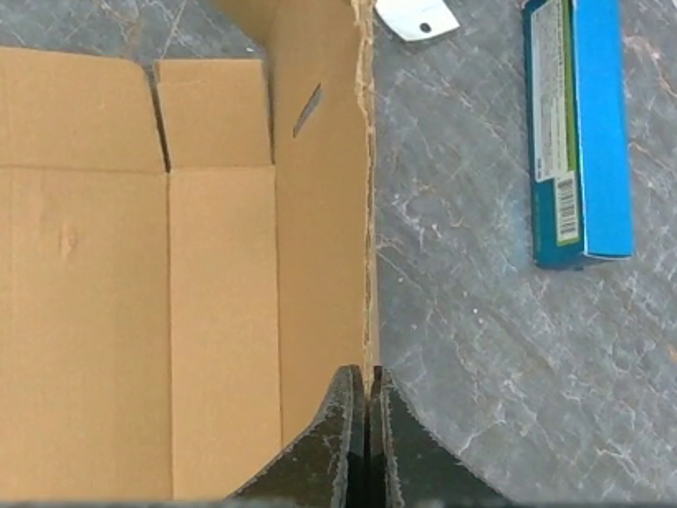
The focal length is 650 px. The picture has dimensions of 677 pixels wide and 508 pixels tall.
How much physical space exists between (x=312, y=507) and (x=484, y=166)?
1.265ft

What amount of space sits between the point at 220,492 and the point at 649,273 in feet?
1.105

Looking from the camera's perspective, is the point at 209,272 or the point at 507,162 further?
the point at 507,162

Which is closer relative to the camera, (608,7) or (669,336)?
(608,7)

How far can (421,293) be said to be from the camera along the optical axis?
40.6 centimetres

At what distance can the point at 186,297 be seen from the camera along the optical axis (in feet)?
1.119

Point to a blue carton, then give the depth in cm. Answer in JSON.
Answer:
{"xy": [578, 113], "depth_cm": 40.4}

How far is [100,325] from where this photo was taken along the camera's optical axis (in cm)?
32.8

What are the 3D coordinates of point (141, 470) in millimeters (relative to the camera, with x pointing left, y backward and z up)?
(100, -325, -110)

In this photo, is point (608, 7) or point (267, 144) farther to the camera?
point (608, 7)

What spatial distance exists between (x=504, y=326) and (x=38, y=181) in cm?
28.4

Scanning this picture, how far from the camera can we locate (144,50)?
380 millimetres

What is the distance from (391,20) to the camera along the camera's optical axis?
42.4 centimetres

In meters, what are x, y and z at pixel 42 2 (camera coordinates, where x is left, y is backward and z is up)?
(0.160, -0.368, 0.135)

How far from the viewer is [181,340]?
1.110 feet

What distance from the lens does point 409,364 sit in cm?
39.5

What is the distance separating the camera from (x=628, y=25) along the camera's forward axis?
1.625ft

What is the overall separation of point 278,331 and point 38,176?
0.141 meters
